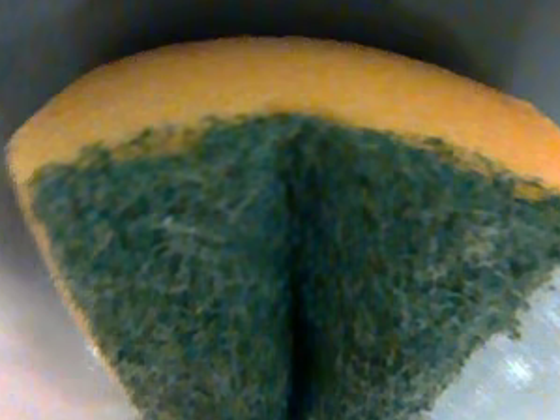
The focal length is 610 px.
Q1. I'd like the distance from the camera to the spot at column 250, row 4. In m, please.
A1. 0.07 m

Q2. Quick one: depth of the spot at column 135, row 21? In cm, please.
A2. 7 cm

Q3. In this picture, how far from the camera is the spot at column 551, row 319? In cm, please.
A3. 10 cm

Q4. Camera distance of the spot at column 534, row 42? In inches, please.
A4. 3 in

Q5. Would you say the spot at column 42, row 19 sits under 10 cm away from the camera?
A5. yes

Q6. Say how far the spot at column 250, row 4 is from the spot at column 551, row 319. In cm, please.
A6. 7 cm

